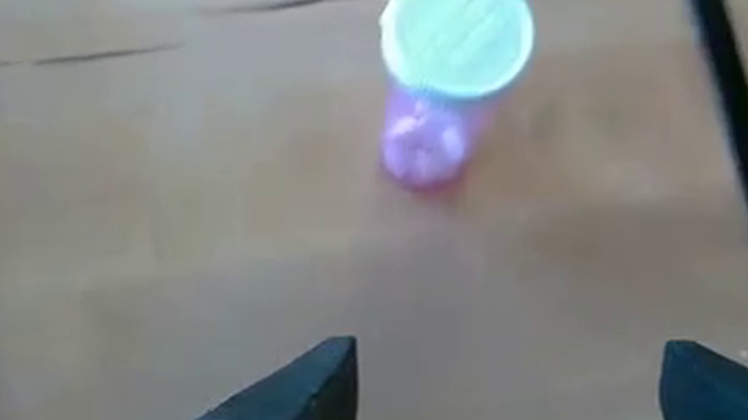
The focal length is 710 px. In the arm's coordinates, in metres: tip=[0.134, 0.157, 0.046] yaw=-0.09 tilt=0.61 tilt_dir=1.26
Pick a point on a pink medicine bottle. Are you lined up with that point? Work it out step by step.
Pink medicine bottle: pixel (458, 16)
Going straight down, the gripper lands at: (463, 393)
Offset right in the picture: about -0.011 m
Offset up in the picture: about 0.062 m
Picture right, in the arm's axes = (cos(yaw), sin(yaw)) = (cos(-0.09), sin(-0.09)) = (0.996, -0.090)
Picture up, in the arm's axes = (-sin(yaw), cos(yaw)) = (0.090, 0.996)
Move = offset right * picture right + offset up * picture up = -0.011 * (0.996, -0.090) + 0.062 * (0.090, 0.996) = (-0.005, 0.063) m
Goal = tip + move = (0.134, 0.157) + (-0.005, 0.063) = (0.129, 0.220) m
Distance to move = sqrt((-0.005)^2 + 0.063^2) = 0.063 m
Lined up (within 0.02 m)? 0.063 >= 0.02, so no
